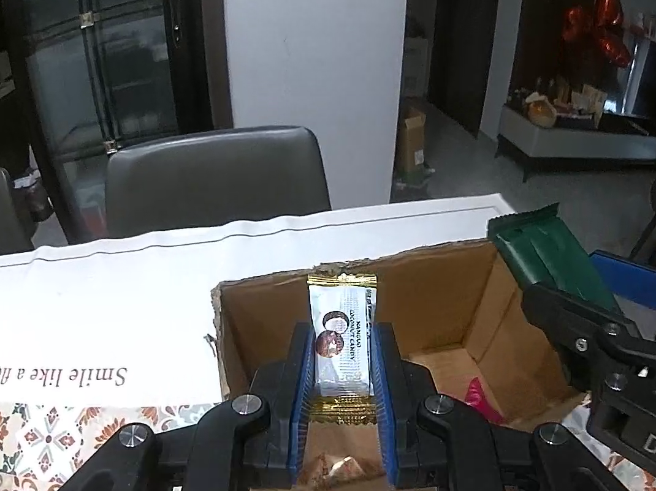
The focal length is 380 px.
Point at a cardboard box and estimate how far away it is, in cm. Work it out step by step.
Pixel: (409, 157)
Edge pixels: (409, 174), (411, 105)
Apparent span = √((411 - 409)² + (174 - 105)²) = 69 px
Real span ≈ 28.2 cm
Distance = focal length × real span / apparent span = 380 × 28.2 / 69 = 155.3 cm
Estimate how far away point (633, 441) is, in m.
0.06
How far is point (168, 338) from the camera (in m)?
0.39
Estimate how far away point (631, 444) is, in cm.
6.3
